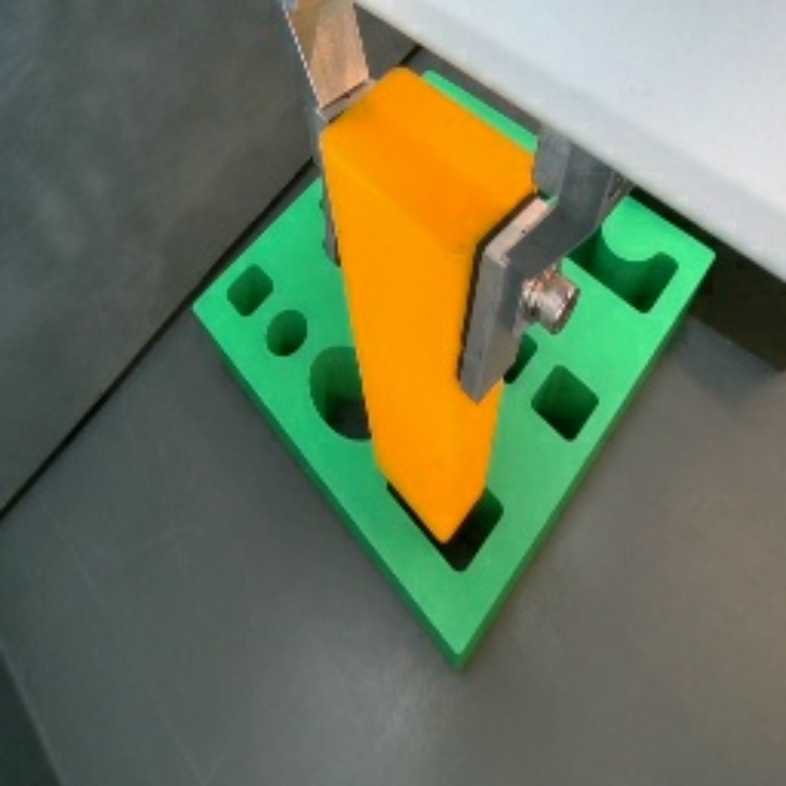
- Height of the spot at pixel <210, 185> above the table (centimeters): 3
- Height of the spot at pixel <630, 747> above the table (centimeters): 0
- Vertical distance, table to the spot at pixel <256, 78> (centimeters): 5
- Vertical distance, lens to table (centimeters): 28
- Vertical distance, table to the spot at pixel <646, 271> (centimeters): 4
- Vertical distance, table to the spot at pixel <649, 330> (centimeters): 5
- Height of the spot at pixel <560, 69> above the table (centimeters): 23
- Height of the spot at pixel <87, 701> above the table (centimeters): 0
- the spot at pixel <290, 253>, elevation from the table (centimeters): 5
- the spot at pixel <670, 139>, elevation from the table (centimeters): 23
